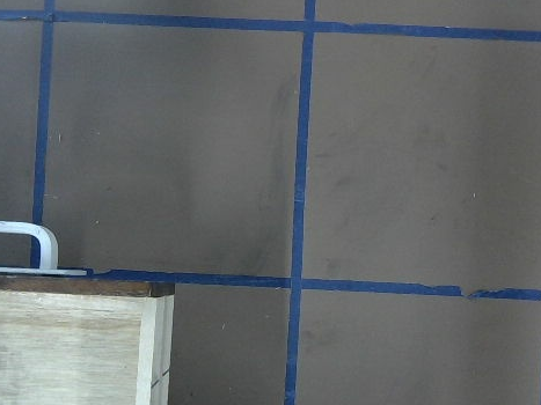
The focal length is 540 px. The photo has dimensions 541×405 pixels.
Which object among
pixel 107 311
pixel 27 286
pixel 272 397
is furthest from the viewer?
pixel 272 397

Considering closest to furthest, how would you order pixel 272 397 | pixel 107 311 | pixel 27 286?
1. pixel 27 286
2. pixel 107 311
3. pixel 272 397

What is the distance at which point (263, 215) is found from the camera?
19.76 inches

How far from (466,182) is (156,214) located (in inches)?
11.40

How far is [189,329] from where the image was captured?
0.497 metres

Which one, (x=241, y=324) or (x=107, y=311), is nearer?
(x=107, y=311)

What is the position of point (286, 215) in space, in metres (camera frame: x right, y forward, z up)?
(0.015, 0.502, -0.013)

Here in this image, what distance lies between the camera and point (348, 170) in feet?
1.652

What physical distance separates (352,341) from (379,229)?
108 millimetres

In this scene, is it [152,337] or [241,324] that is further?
[241,324]

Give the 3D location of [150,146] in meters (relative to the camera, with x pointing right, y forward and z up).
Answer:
(-0.112, 0.505, 0.052)

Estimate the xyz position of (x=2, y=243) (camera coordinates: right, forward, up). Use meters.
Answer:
(-0.251, 0.501, -0.039)

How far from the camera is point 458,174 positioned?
1.651 ft

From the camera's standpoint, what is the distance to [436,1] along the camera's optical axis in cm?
51.0

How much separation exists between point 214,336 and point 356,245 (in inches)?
6.16

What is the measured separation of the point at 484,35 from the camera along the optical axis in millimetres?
509

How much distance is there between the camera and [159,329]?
35.1 centimetres

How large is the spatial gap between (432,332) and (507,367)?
78mm

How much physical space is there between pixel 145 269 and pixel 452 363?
30.0cm

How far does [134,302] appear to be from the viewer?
1.099 ft

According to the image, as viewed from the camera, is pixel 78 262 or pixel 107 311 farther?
pixel 78 262

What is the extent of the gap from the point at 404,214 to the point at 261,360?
19.1cm

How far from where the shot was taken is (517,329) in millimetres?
497
